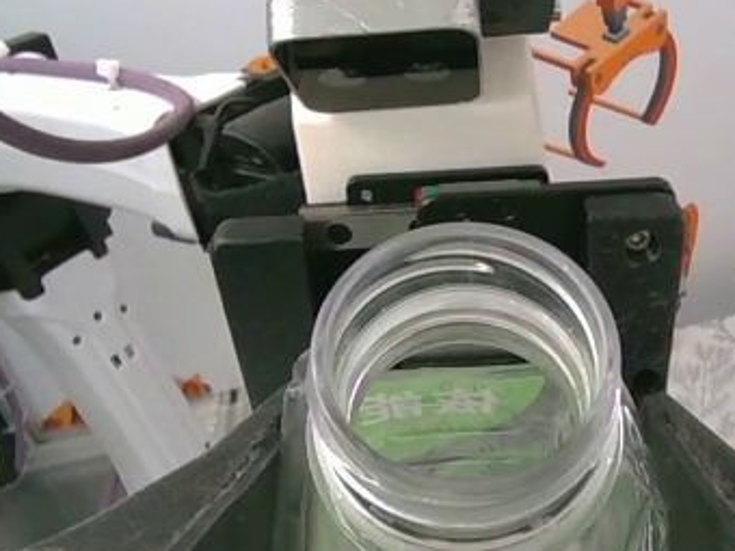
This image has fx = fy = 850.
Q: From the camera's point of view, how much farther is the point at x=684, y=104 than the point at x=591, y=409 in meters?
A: The depth gap between the point at x=591, y=409 and the farther point at x=684, y=104 is 0.697 m.
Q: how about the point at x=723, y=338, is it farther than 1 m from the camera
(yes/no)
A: no
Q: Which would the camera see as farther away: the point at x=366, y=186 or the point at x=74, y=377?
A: Measured from the camera, the farther of the point at x=366, y=186 and the point at x=74, y=377 is the point at x=74, y=377.
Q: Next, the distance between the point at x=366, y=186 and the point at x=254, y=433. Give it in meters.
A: The estimated distance from the point at x=254, y=433 to the point at x=366, y=186 is 0.100 m.
